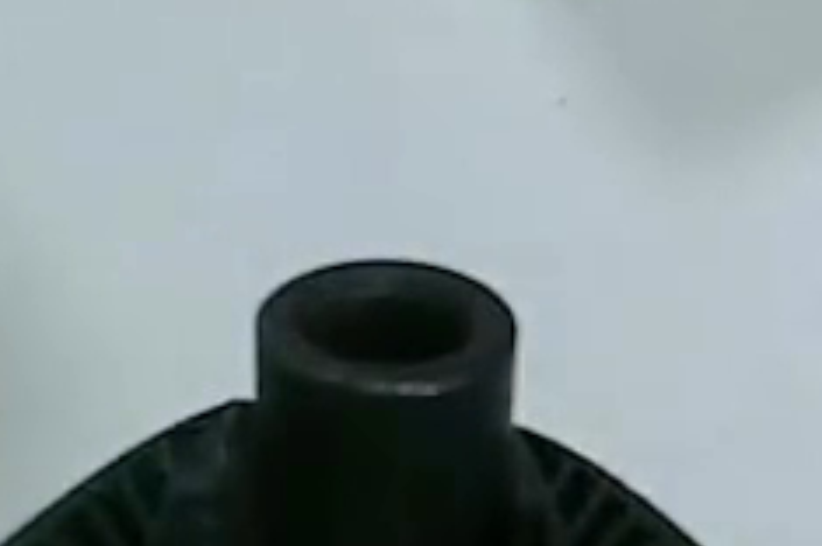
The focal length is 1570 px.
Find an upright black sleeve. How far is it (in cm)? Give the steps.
Pixel: (383, 456)
Opposite edges: (251, 515), (520, 524)
Apparent size = sqrt((520 - 251)^2 + (524 - 515)^2) = 269 px
Physical size ≈ 2.2 cm
Depth = focal length * physical size / apparent size = 1570 * 2.2 / 269 = 12.8 cm
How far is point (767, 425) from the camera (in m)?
0.202
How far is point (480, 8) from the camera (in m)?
0.196
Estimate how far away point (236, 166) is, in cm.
19.3
